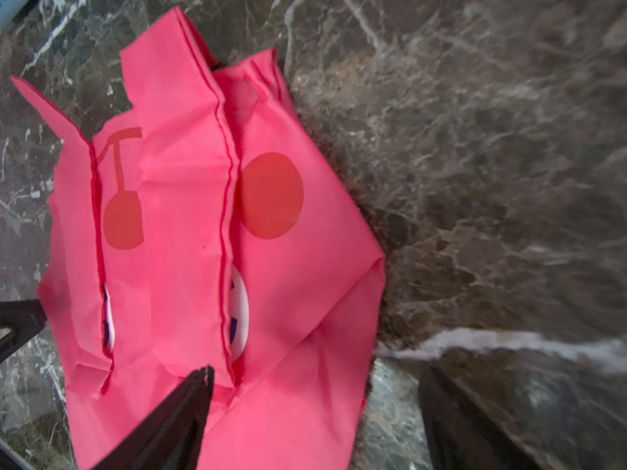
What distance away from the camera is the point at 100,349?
18.4 cm

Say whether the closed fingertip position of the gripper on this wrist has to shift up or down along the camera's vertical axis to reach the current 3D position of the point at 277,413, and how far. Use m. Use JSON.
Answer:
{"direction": "down", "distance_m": 0.028}

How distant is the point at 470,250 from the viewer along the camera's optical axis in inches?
3.88

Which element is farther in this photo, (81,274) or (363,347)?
(81,274)

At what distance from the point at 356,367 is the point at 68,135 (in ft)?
0.819

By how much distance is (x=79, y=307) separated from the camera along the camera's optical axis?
0.630ft

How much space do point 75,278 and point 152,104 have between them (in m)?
0.142

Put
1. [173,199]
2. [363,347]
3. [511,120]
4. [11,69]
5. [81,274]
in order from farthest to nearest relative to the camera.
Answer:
[11,69], [81,274], [173,199], [363,347], [511,120]

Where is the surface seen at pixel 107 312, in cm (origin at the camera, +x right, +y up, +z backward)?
(-14.6, -5.1, -18.4)

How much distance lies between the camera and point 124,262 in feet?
0.561

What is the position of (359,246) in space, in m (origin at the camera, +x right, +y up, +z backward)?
(0.019, -0.004, -0.109)

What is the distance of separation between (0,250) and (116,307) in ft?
0.738

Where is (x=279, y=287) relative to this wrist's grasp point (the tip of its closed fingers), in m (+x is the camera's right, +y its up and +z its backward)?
(-0.015, 0.028, -0.027)

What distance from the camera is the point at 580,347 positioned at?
88 mm

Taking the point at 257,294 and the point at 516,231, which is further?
the point at 257,294

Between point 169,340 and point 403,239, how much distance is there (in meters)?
0.130

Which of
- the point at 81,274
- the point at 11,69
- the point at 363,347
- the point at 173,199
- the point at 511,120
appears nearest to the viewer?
the point at 511,120

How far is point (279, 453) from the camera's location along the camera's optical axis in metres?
0.126

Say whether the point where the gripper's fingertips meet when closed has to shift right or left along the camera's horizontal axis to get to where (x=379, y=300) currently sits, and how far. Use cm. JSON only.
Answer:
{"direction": "right", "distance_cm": 2.9}

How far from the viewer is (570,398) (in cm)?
8.9

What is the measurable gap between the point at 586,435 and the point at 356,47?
0.155 meters

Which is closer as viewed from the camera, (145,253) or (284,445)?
(284,445)

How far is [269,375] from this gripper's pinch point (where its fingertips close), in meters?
0.038

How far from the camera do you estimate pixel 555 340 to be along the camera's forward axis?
0.090 m

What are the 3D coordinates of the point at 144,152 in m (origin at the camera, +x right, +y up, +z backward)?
(-0.095, 0.043, -0.147)

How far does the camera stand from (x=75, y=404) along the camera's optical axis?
7.50 inches

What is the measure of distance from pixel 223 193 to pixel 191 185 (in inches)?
0.83
